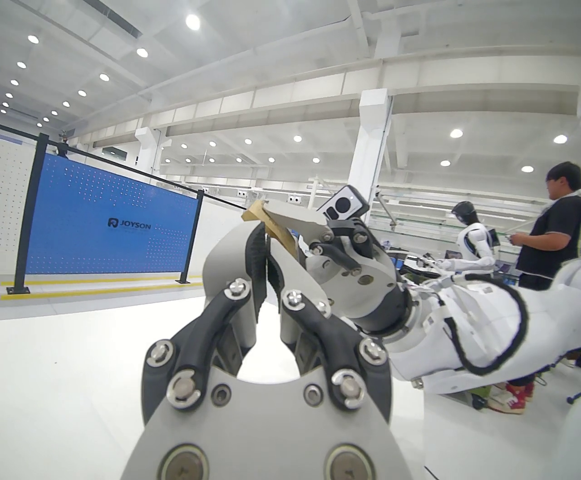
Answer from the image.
Please tell me the depth of the point at <245, 304> as seen from the camera.
a: 0.14 metres
b: 0.08 metres
b
What's the depth to the point at <121, 281>?
a: 1.13 metres
b: 7.46 metres
c: 3.98 metres
d: 2.12 metres
d
Depth of the point at <368, 277> from the viewer?
a: 0.17 metres
b: 0.29 metres
c: 0.05 metres
d: 0.09 metres
a
How far is the point at <368, 277> away from the point at <245, 304>?
a: 0.26 metres
b: 0.12 metres
c: 0.05 metres
b
how far away is the point at <80, 188> from the point at <112, 327>
a: 0.20 metres
b: 0.91 metres
c: 1.92 metres
d: 0.43 metres
c
Can you tell me which is farther away, the point at <359, 80> or the point at <112, 327>?
a: the point at <112, 327>
b: the point at <359, 80>
b
distance from camera to the point at <127, 302>?
a: 1.80 metres
b: 1.13 metres
a
